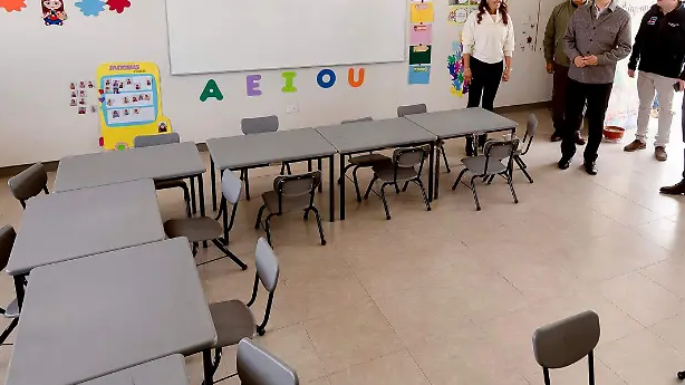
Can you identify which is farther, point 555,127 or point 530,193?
point 555,127

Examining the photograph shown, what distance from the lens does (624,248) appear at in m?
4.21

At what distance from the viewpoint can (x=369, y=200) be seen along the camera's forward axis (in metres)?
5.20

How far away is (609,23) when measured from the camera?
5.07 meters

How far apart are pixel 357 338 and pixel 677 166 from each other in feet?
14.0

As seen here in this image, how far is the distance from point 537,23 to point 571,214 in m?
3.61

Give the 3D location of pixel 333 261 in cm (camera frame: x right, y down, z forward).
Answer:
(-5, 47, 419)

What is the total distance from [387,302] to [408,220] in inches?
48.5

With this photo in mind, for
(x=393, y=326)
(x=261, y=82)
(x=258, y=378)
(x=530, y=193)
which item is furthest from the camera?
(x=261, y=82)

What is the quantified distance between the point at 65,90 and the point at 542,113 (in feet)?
18.4

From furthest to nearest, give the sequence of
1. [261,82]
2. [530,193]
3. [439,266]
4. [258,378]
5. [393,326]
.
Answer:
1. [261,82]
2. [530,193]
3. [439,266]
4. [393,326]
5. [258,378]

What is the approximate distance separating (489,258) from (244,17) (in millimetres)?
3542

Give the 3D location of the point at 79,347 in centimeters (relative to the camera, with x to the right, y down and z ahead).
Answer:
(-86, 51, 216)

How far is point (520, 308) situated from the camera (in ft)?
11.7

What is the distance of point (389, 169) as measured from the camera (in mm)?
5022

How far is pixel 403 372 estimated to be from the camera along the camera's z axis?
10.1 feet

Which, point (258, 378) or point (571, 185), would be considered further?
point (571, 185)

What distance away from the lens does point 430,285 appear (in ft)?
12.7

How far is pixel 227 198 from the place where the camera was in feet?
12.4

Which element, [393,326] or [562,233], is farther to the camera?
[562,233]

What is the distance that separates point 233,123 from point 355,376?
389 cm

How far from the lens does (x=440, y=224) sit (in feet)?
15.4

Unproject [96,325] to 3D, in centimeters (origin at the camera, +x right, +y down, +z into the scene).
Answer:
(-86, 46, 228)
